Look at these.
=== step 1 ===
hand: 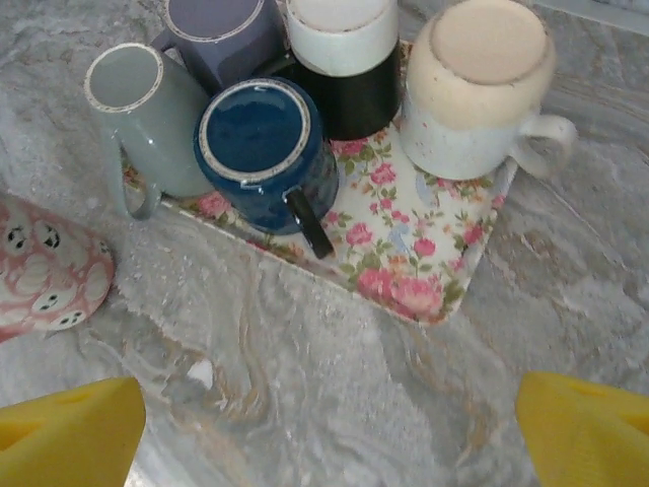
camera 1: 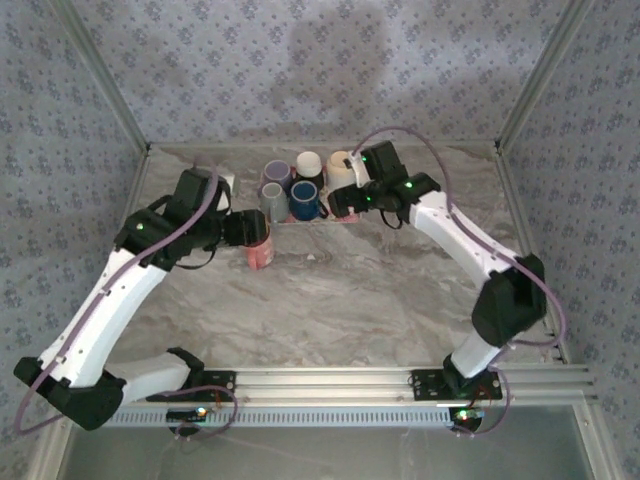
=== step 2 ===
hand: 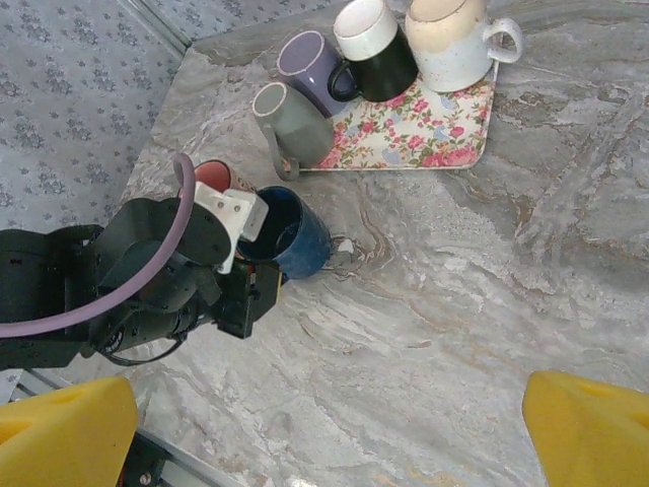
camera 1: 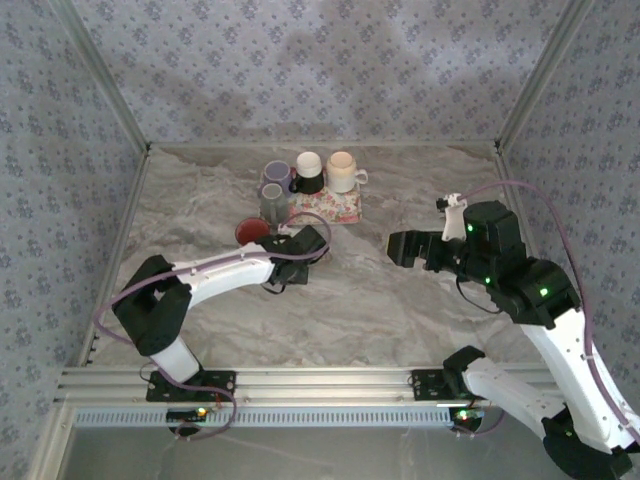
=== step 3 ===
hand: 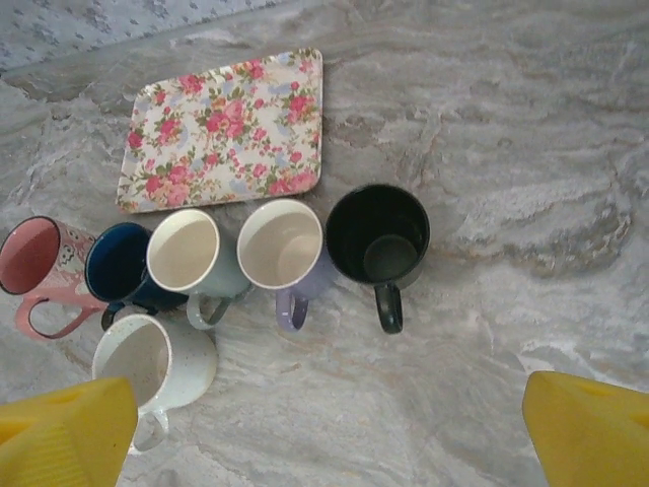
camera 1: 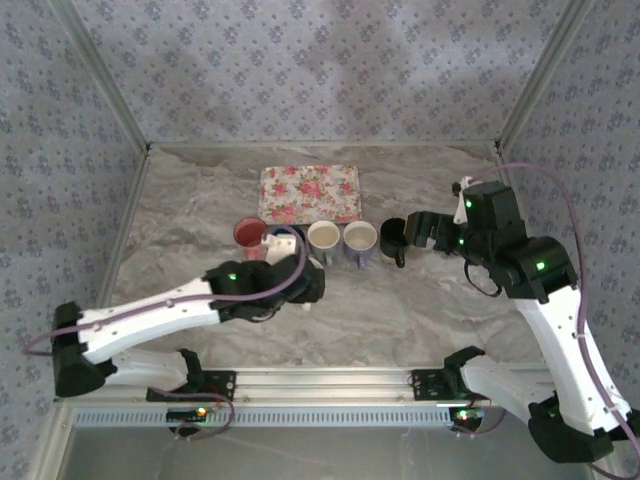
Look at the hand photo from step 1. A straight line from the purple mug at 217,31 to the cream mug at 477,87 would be 17.3 centimetres long.
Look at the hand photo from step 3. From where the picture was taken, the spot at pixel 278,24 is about 58.1 centimetres away.
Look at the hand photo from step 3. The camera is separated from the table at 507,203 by 40.7 centimetres.
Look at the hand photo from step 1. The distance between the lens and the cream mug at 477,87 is 22.1 centimetres.
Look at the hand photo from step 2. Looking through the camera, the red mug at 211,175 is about 49.1 centimetres away.
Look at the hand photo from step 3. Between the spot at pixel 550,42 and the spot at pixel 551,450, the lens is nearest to the spot at pixel 551,450.
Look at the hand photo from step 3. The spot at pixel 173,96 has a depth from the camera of 59.3 centimetres.
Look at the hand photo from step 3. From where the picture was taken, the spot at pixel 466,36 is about 48.3 centimetres away.
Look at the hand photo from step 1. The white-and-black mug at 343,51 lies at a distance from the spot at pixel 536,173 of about 16.5 centimetres.
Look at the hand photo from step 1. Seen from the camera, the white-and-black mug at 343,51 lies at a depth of 24.3 centimetres.
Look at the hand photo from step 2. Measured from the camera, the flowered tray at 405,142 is 49.6 centimetres away.
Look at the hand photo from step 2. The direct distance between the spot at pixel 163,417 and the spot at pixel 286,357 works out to 20.4 centimetres.
